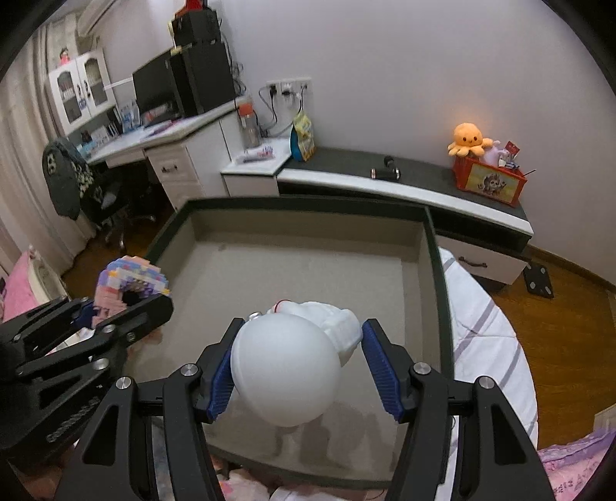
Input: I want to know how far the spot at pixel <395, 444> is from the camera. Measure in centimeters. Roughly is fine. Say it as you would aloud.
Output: Thirteen centimetres
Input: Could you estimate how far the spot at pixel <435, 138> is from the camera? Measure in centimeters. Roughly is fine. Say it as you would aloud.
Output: Eighty-nine centimetres
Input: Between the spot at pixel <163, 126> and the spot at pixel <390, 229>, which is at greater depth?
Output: The spot at pixel <163, 126>
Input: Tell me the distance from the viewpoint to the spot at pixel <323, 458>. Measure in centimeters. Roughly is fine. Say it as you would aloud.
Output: Thirteen centimetres
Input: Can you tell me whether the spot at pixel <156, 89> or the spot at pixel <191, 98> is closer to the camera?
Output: The spot at pixel <191, 98>
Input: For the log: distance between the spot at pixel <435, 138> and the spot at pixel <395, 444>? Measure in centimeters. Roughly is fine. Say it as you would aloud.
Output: One hundred twenty centimetres
